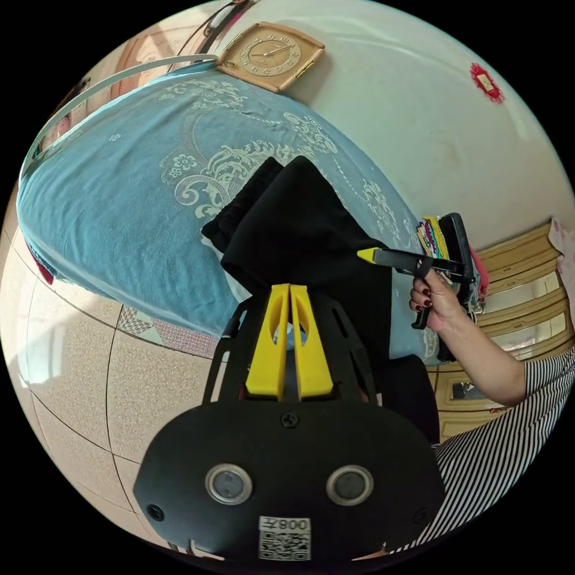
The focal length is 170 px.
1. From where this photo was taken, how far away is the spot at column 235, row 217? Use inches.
~13.2 in
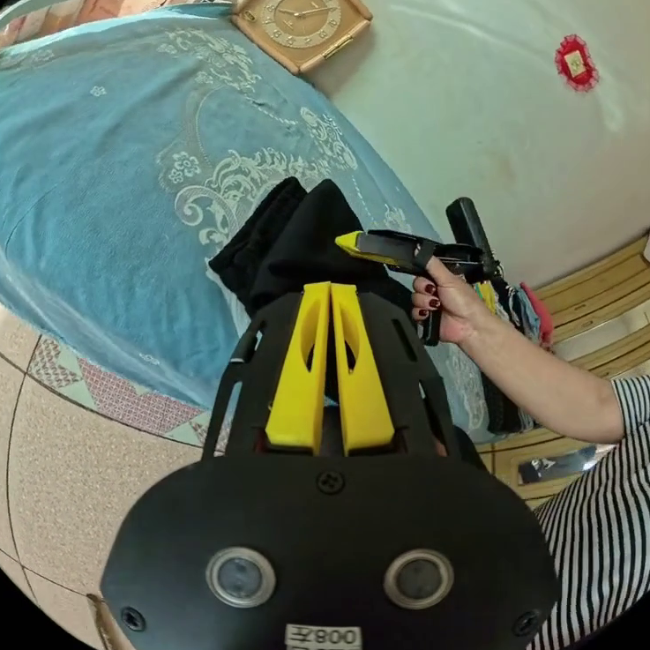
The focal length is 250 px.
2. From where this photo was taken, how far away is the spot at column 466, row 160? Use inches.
~57.5 in
